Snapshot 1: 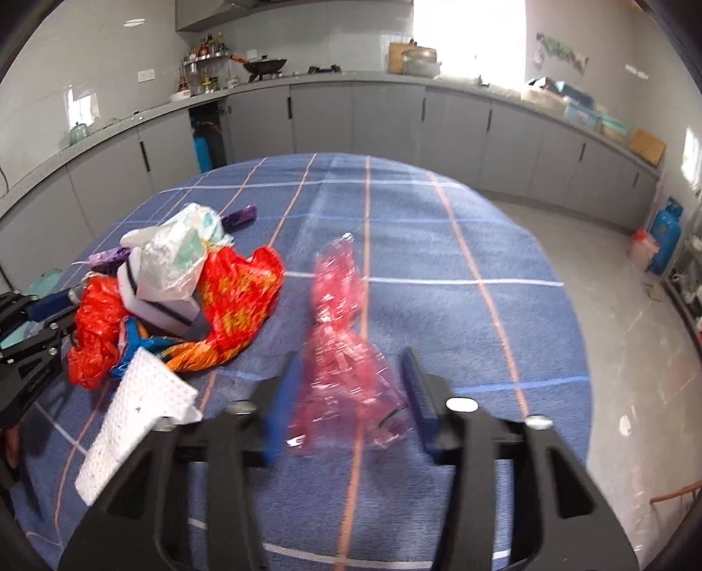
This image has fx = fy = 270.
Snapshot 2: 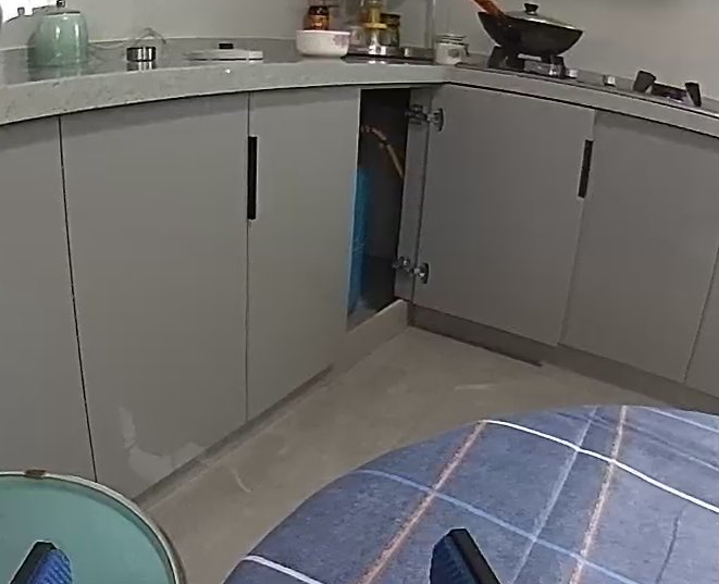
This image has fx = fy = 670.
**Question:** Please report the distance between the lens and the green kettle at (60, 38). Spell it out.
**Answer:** one thousand two hundred twenty-five millimetres

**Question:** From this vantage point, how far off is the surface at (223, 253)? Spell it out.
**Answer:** one thousand one hundred forty-five millimetres

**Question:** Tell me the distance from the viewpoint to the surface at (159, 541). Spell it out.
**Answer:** three hundred nine millimetres

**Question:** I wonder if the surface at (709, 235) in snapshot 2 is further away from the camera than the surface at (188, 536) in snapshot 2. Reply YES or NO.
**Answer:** YES

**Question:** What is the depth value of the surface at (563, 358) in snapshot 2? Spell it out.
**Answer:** one thousand eight hundred fifty-three millimetres

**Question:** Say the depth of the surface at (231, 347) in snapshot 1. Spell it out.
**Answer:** one hundred forty-six millimetres

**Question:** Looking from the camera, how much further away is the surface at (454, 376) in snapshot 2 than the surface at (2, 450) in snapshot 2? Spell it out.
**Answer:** nine hundred seventy-nine millimetres

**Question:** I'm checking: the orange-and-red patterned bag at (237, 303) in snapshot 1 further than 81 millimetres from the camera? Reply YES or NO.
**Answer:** YES

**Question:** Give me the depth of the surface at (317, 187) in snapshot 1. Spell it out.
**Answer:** three hundred thirty-one millimetres

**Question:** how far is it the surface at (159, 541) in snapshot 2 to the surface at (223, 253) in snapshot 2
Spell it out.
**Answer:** eight hundred sixty-eight millimetres

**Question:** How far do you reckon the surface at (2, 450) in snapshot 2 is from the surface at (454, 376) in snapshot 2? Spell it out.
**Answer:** one thousand two hundred twenty-four millimetres

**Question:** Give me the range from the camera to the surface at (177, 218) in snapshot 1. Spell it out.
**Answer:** one hundred eighty-five millimetres

